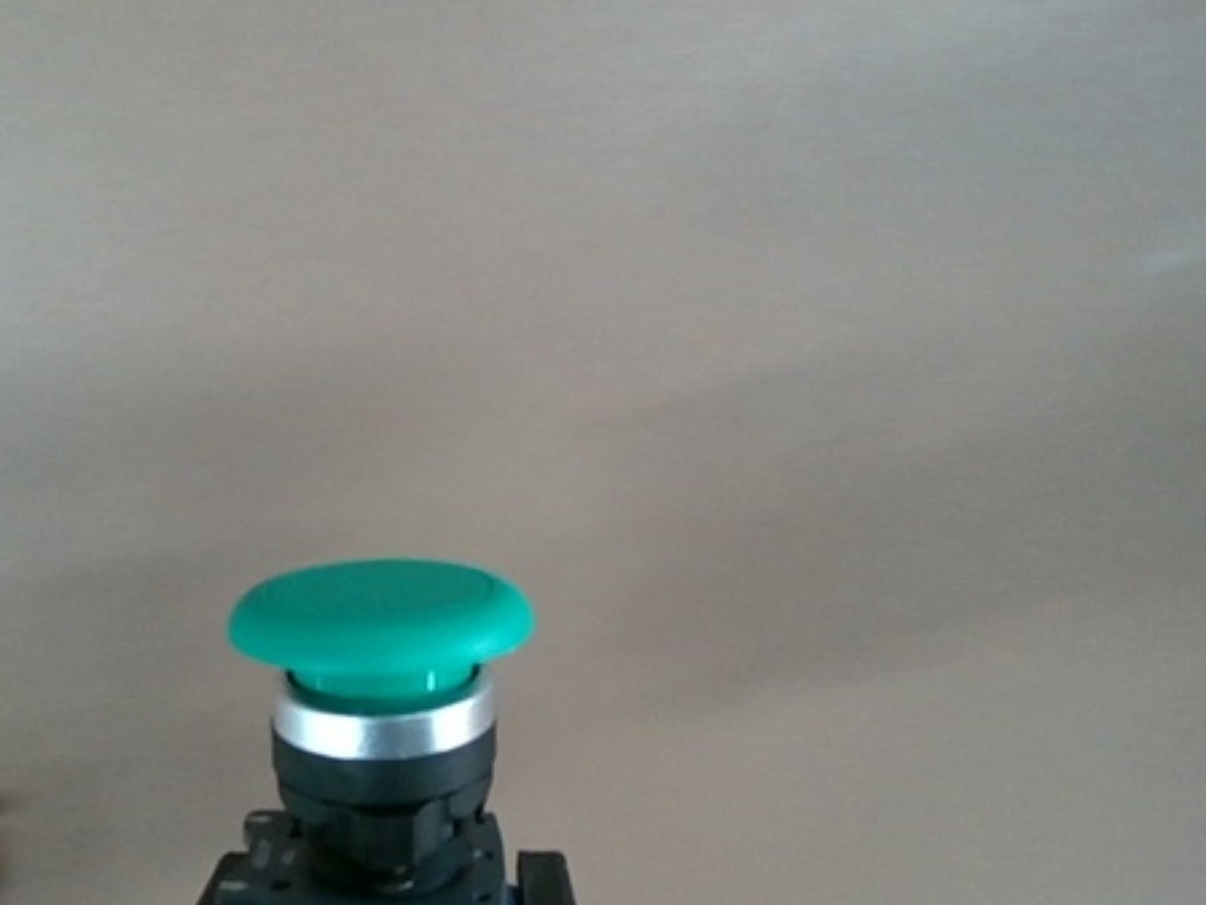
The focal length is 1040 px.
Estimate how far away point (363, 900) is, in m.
0.13
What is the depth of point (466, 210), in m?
0.23
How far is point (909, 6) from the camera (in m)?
0.21
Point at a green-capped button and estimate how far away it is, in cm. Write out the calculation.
Pixel: (382, 632)
Edge pixels: (232, 635), (527, 635)
Span in pixels = 527 - 232 = 295 px
Actual span ≈ 3.7 cm
Distance = focal length · actual span / span in pixels = 1040 · 3.7 / 295 = 13.0 cm
